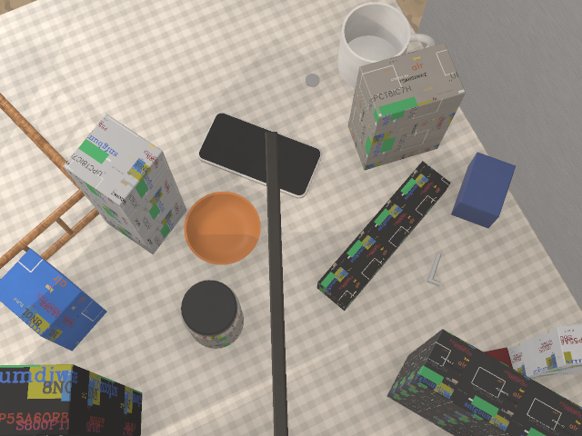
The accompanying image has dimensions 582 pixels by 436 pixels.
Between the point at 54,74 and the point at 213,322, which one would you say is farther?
the point at 54,74

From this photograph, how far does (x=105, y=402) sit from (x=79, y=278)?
10.37 inches

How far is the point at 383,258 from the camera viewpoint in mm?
915

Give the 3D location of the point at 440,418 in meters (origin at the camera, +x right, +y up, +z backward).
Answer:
(0.161, -0.216, -0.827)

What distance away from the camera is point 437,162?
991 mm

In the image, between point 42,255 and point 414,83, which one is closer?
point 414,83

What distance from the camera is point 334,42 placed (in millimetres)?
1041

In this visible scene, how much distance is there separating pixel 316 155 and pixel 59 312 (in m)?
0.373

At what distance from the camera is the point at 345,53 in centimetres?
96.5

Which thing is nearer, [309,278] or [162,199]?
[162,199]

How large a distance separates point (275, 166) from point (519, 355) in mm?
491

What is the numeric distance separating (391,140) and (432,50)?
4.57 inches

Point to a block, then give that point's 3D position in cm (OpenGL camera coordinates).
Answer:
(483, 190), at (23.1, 3.3, -92.4)

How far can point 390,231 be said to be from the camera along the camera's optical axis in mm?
925

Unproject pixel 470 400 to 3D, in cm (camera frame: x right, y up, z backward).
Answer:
(16.3, -16.6, -69.9)

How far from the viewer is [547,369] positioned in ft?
2.558

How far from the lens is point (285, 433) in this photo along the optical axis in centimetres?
45.0

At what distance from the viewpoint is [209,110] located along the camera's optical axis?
3.314 ft
